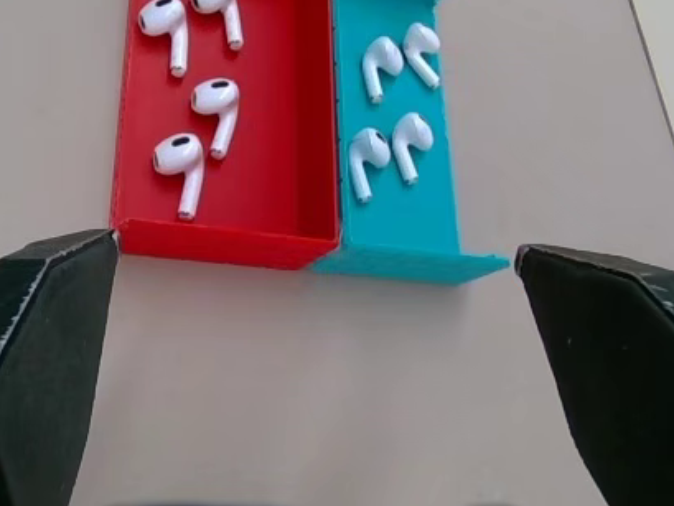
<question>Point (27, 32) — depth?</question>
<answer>about 225 mm</answer>
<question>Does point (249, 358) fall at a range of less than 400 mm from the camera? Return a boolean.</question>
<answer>true</answer>
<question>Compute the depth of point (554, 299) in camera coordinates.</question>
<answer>about 97 mm</answer>
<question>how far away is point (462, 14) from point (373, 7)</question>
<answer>about 55 mm</answer>
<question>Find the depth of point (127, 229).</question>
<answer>about 201 mm</answer>
